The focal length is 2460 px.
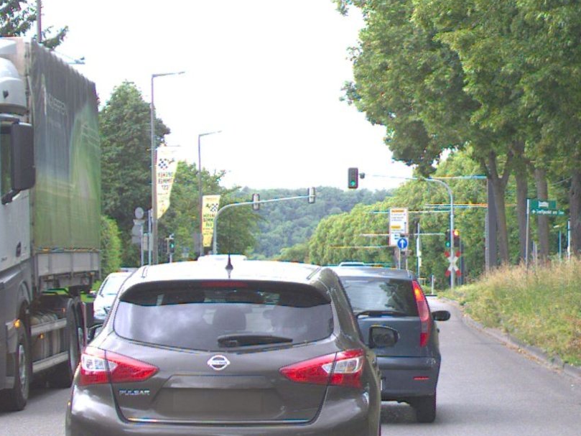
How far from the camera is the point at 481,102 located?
194ft

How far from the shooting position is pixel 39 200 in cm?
2544

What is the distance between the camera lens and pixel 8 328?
85.3 feet

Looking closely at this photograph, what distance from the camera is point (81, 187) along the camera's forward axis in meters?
28.9

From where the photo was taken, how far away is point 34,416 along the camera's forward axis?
24.3m

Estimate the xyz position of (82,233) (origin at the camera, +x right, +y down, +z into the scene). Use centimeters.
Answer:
(-244, 19, 2904)

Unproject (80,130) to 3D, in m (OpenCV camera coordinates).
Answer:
(-2.46, -1.02, 29.13)

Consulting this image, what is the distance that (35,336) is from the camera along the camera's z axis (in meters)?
25.2

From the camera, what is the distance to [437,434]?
2157 cm

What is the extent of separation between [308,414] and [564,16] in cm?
2593

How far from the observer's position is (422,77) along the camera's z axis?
6020 cm

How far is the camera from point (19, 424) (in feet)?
75.9

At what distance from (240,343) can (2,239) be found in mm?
12138

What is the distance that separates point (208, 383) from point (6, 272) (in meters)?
12.2

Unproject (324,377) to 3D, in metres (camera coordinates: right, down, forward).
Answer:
(0.18, 0.85, 13.27)
